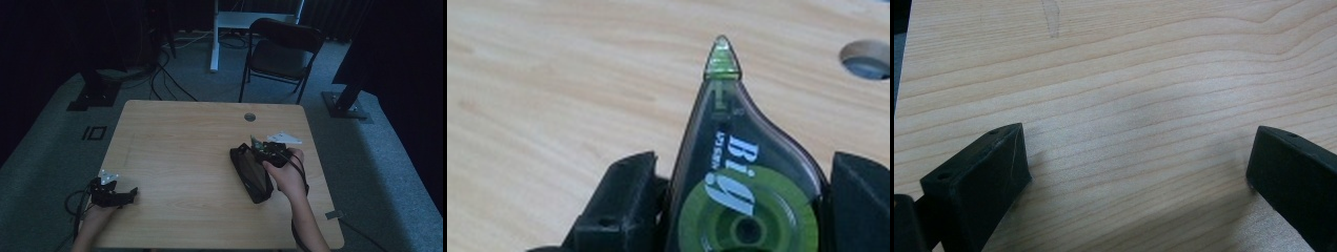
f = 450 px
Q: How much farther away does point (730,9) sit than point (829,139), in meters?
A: Roughly 0.116 m
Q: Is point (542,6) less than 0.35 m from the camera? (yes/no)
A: No
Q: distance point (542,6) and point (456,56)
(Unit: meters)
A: Roughly 0.092 m
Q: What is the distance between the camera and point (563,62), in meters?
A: Roughly 0.382 m
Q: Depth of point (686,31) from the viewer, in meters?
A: Roughly 0.396 m
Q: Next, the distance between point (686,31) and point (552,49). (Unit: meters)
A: Roughly 0.115 m
